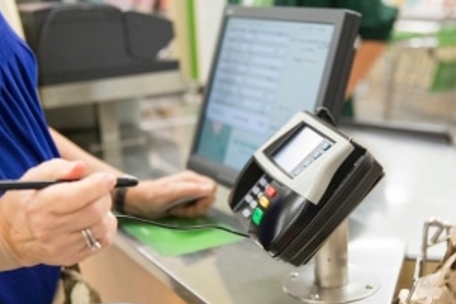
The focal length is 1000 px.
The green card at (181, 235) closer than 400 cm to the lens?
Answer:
Yes.
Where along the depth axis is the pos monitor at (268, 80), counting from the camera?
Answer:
162.0 cm.
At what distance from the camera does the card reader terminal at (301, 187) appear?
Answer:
124.1 cm.
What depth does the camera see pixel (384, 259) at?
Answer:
147.6 cm.
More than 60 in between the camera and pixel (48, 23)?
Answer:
Yes.
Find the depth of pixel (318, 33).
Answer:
152.5 cm.
